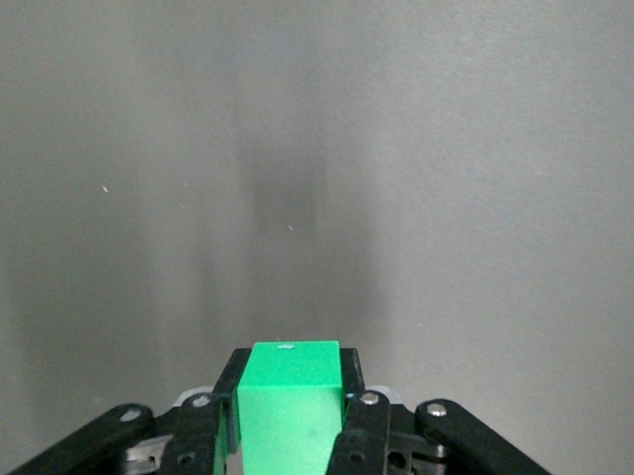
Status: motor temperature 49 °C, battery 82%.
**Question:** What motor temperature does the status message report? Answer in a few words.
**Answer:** 49 °C

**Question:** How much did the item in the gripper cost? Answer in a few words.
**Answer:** Can't tell from the photo.

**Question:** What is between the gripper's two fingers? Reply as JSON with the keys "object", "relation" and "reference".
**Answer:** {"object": "green block", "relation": "between", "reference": "gripper fingers"}

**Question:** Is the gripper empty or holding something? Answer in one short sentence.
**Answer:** The gripper is holding something.

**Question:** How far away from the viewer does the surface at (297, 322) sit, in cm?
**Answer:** Approximately 24.1 centimetres.

